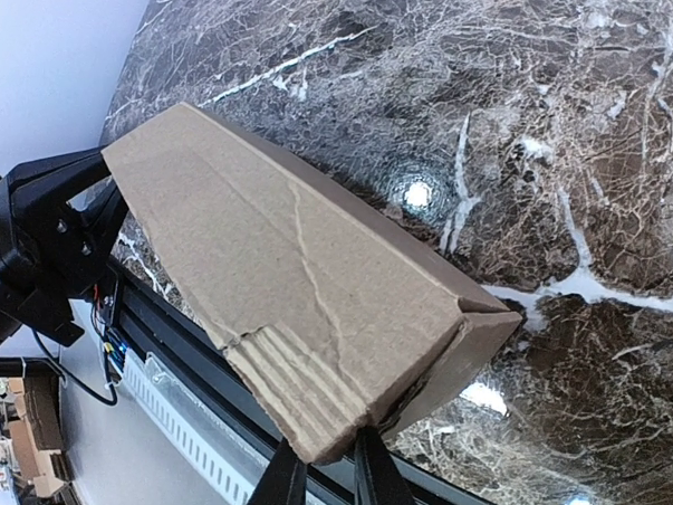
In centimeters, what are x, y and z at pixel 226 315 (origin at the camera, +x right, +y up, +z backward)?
(-2.8, -1.6, -9.5)

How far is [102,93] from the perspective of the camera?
547 mm

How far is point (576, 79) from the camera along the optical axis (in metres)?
0.145

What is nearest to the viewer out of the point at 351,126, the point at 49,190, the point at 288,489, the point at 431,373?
the point at 288,489

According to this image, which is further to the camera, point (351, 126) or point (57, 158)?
point (351, 126)

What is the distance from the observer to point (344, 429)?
76 mm

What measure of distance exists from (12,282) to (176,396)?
21.4 cm

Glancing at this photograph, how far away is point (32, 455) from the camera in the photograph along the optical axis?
725mm

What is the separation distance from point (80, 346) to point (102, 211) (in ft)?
1.484

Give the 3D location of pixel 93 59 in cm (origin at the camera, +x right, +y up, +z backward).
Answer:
(-42.6, 33.7, -51.8)

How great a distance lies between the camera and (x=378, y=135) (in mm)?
211

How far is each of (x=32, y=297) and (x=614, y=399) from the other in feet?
0.839

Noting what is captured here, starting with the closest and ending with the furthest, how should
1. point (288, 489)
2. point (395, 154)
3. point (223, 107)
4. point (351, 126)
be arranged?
point (288, 489)
point (395, 154)
point (351, 126)
point (223, 107)

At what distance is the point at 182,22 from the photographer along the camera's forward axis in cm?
41.0

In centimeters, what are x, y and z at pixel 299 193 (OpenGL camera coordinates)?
(-1.1, 1.8, -11.4)

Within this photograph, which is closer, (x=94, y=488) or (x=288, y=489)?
(x=288, y=489)

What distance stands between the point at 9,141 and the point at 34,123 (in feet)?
0.173

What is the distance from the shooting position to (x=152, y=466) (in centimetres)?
33.3

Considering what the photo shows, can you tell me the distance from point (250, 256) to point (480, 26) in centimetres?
17.9

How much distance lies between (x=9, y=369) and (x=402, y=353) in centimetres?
78.5

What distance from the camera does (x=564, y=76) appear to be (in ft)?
0.490

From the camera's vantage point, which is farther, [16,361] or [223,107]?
[16,361]

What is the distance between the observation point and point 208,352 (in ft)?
0.946
